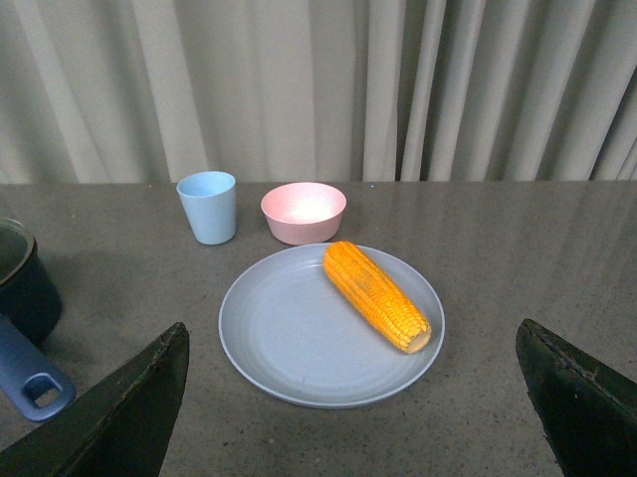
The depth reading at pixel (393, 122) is 649 millimetres.
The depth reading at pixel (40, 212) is 649 millimetres.
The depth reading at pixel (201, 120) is 662 millimetres.
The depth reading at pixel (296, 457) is 308 millimetres.
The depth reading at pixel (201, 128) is 668 millimetres.
